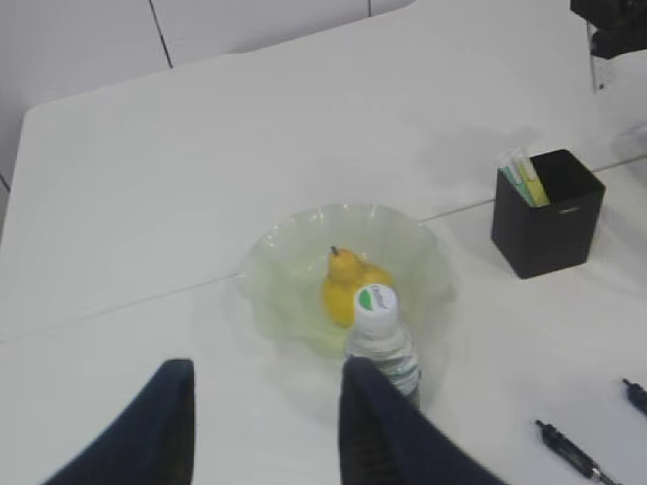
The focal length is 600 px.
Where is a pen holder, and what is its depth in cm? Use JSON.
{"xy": [546, 238], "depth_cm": 60.7}
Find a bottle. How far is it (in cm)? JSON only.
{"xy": [378, 337], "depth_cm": 44.3}
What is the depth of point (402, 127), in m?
0.891
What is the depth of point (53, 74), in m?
1.150
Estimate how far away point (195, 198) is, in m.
0.869
